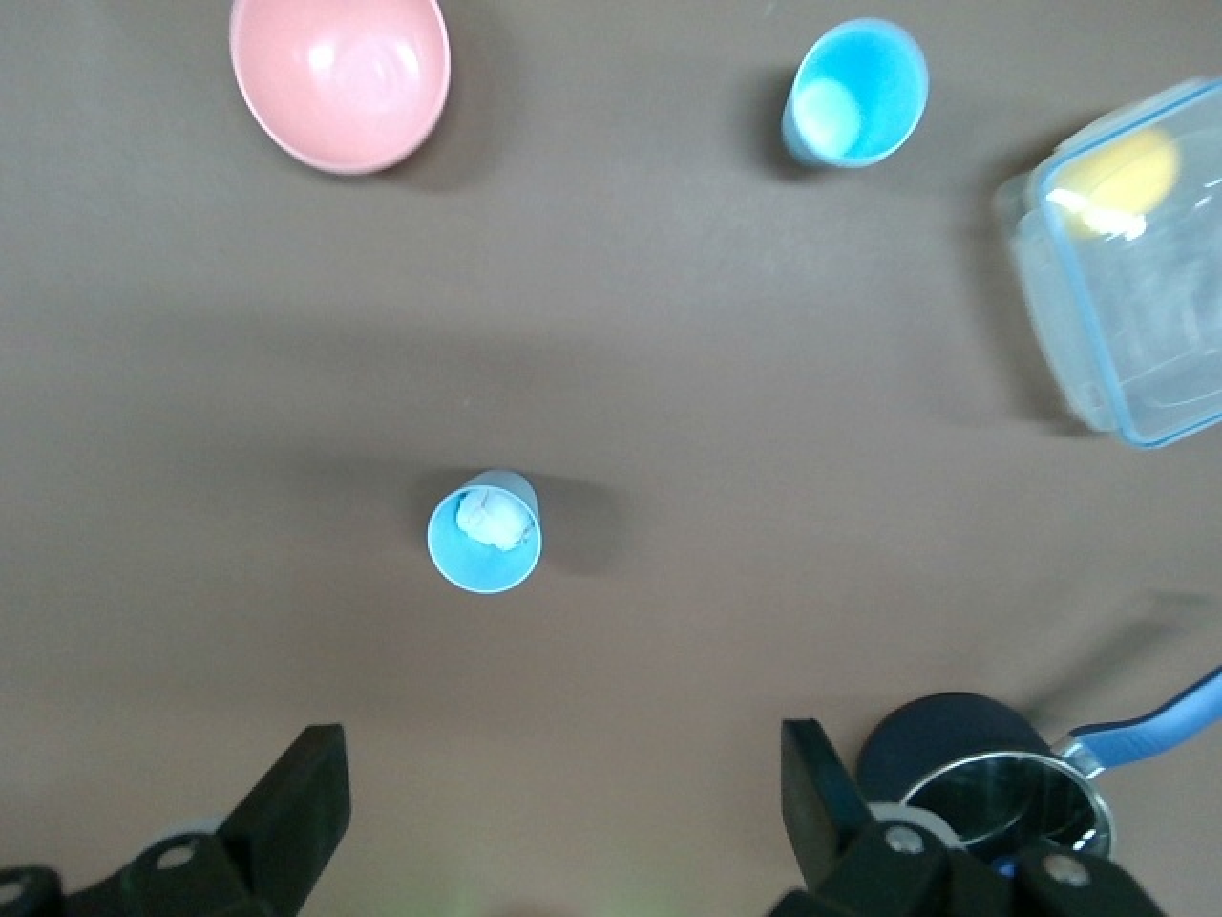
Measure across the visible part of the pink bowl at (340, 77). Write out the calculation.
Real span ≈ 12.8 cm
Edges: (239, 86), (447, 86)
Span in the image = 447 - 239 = 208 px
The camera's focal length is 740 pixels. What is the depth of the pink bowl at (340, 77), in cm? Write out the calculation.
Depth = focal length × real span / span in the image = 740 × 12.8 / 208 = 45.5 cm
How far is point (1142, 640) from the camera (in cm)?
59.1
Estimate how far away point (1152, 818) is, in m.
0.630
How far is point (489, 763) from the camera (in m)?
0.631
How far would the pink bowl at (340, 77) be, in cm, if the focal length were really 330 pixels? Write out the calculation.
Depth = focal length × real span / span in the image = 330 × 12.8 / 208 = 20.3 cm
